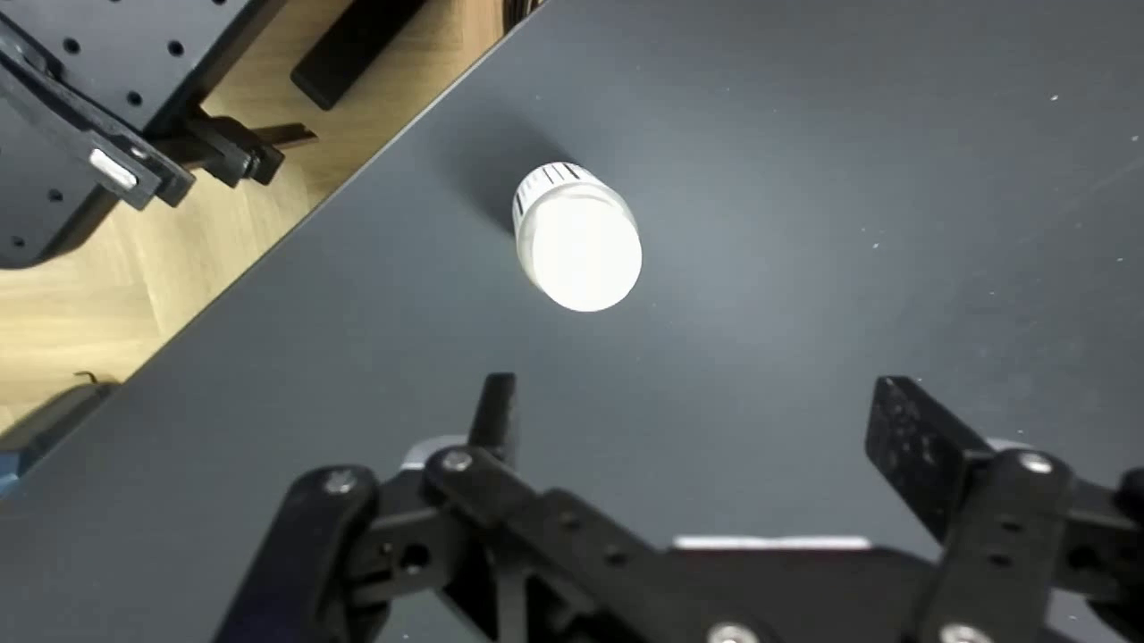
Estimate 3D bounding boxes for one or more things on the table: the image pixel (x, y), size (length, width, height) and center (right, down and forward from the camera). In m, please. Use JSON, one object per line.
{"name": "white pill bottle", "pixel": [578, 242], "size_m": [0.049, 0.043, 0.111], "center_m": [-0.003, -0.045, 0.294]}

